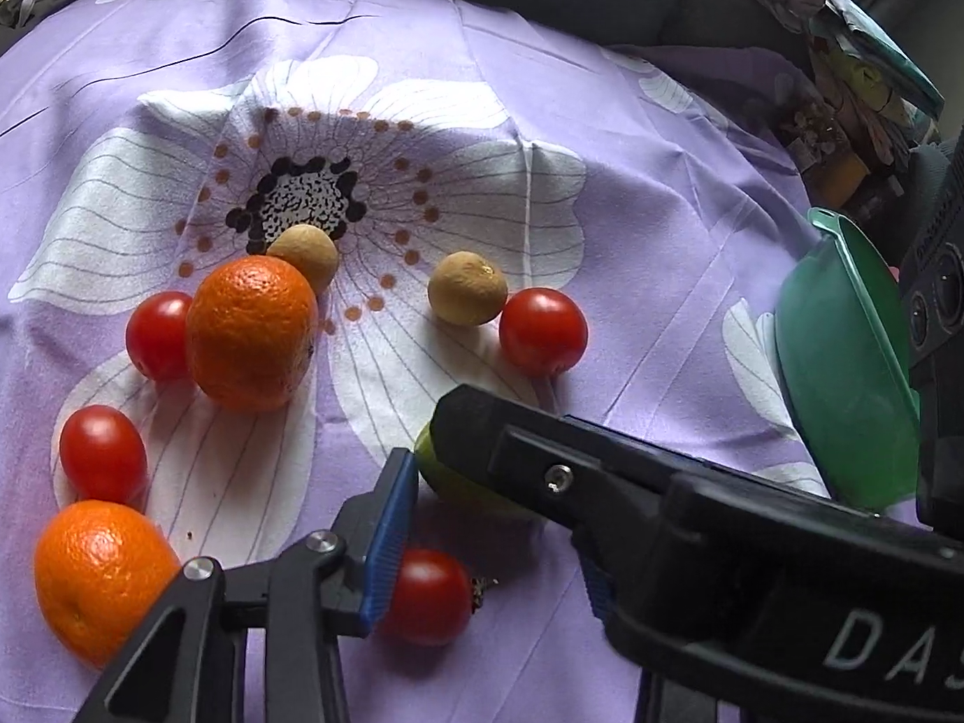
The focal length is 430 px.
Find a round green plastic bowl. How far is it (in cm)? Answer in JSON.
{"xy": [837, 317], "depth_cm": 16.6}
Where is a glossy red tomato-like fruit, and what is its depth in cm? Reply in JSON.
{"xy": [542, 329], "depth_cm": 14.0}
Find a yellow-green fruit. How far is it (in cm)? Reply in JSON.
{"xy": [453, 487], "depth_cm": 10.9}
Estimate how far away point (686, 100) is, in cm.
35.5
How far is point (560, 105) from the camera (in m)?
0.26
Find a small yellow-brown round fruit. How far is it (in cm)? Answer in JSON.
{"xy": [468, 288], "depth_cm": 14.0}
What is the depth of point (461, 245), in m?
0.17
